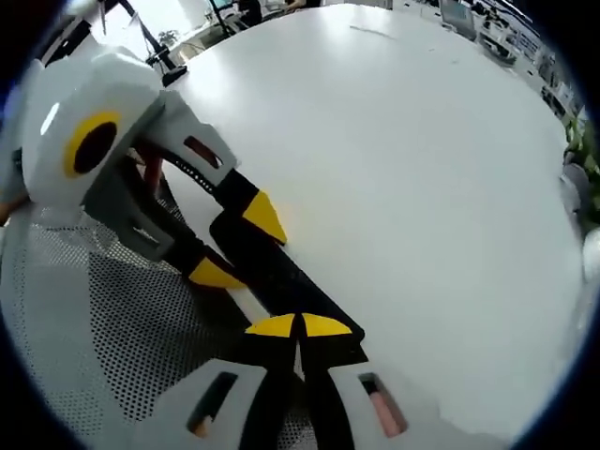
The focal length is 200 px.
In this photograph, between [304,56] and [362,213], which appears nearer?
[362,213]

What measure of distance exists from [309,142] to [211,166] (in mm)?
117

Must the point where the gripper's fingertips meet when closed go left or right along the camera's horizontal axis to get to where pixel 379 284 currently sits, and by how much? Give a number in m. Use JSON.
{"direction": "right", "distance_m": 0.050}

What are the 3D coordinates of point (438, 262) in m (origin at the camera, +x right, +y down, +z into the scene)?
(0.114, 0.031, 0.130)

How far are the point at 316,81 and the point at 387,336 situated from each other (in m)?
0.315

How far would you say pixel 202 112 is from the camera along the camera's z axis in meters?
0.262

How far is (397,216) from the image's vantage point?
15.0 cm

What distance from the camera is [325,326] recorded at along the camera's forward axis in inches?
3.54

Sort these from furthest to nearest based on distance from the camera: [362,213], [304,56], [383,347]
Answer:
1. [304,56]
2. [362,213]
3. [383,347]

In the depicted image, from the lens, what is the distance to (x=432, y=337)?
11.1 cm

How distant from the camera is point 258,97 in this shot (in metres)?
0.241

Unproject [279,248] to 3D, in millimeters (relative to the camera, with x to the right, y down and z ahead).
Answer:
(-14, 19, 154)

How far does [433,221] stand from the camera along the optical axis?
0.141 metres

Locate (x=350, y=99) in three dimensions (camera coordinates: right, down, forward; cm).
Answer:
(6.4, -15.5, 20.4)

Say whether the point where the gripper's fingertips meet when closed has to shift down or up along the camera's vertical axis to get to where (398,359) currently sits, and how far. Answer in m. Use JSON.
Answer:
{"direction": "down", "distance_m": 0.048}

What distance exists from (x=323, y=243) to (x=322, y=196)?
0.041 metres

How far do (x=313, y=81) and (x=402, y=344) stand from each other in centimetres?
32.8

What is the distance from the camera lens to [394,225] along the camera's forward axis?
0.148m

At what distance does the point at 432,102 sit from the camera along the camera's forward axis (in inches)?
7.20

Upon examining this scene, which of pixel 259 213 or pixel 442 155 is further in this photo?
pixel 442 155

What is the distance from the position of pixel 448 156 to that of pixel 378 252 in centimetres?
13.6

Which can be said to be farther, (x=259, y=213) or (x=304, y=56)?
(x=304, y=56)

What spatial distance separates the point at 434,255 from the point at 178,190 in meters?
0.264

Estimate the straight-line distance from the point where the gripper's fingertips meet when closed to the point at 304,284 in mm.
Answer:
19

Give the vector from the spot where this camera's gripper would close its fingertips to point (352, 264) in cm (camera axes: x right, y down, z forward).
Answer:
(3.0, -2.5, 1.7)

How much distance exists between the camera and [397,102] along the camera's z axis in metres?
0.191

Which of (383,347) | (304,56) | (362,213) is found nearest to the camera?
(383,347)
